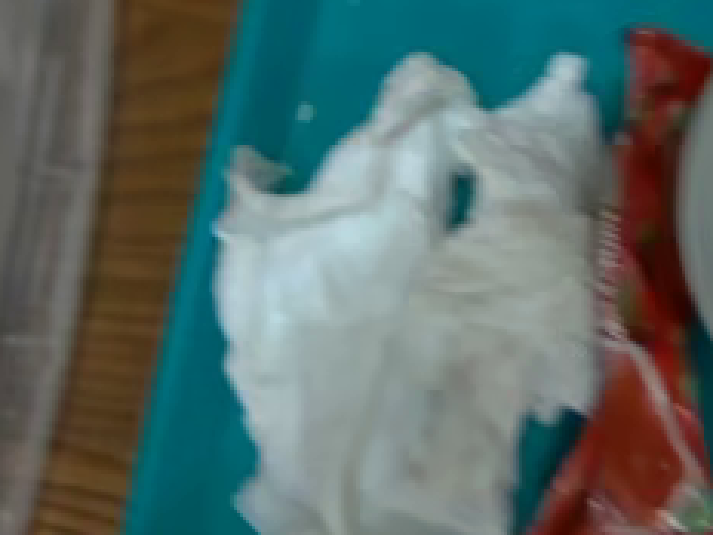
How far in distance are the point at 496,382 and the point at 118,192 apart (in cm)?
12.8

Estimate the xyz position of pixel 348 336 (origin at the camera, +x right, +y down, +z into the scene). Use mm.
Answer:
(-1, 16, 243)

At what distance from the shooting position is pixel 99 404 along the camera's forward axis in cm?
29.9

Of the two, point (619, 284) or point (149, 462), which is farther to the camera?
point (149, 462)

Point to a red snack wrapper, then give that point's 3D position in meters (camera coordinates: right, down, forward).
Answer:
(643, 330), at (0.064, 0.014, 0.217)

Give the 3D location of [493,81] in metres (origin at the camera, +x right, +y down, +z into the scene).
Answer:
(0.037, -0.050, 0.269)

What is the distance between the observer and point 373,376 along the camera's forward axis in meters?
0.243

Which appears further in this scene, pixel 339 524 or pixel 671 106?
pixel 339 524

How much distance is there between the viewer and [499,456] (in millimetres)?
239

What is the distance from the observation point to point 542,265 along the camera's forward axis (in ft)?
0.718

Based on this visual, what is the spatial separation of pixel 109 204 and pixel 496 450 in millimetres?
132

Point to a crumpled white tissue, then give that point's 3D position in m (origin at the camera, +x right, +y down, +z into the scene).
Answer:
(391, 330), at (0.009, 0.015, 0.238)

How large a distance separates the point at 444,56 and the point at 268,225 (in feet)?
0.227

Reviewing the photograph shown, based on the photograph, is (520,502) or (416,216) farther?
(520,502)

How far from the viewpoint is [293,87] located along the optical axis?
282mm

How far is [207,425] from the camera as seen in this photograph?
28.3cm

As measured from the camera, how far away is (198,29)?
296mm

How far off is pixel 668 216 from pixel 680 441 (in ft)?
0.177

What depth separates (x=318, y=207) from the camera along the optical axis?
0.781 feet
